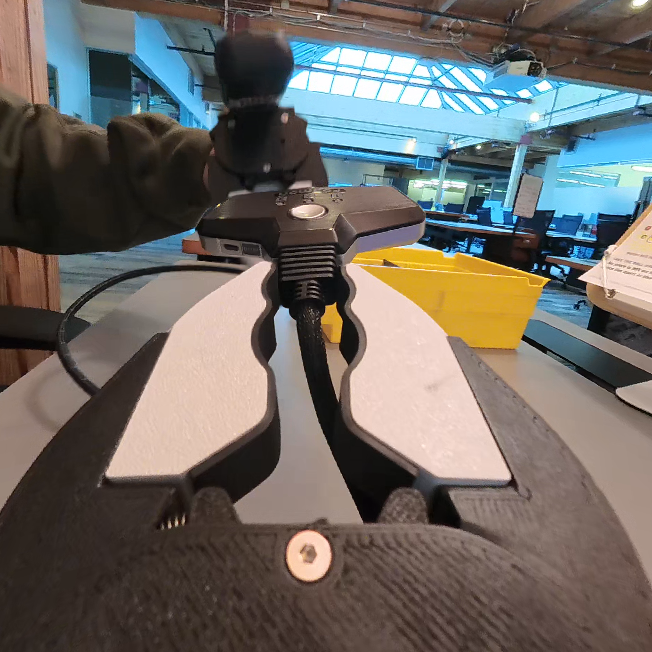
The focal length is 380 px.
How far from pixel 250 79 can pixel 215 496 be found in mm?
224

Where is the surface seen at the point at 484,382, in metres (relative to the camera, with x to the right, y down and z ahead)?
(0.034, 0.011, 0.084)

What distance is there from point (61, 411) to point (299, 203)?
0.786ft

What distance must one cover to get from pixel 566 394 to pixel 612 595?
0.423 meters

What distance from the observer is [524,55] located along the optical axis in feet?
14.981

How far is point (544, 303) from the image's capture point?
4.280 m

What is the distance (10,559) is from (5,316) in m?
0.520

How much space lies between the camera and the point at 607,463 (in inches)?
12.28

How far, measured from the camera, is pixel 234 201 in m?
0.172

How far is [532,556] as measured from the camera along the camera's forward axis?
0.058 meters

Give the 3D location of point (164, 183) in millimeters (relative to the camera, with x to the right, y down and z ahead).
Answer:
(-149, -133, 331)

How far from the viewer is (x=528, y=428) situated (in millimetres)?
76

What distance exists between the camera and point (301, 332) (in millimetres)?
125

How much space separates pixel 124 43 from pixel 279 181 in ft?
19.622

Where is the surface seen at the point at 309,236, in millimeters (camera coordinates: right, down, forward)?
(-7, -35, 142)

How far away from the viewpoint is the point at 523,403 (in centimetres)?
8.1

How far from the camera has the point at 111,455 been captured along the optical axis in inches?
2.64
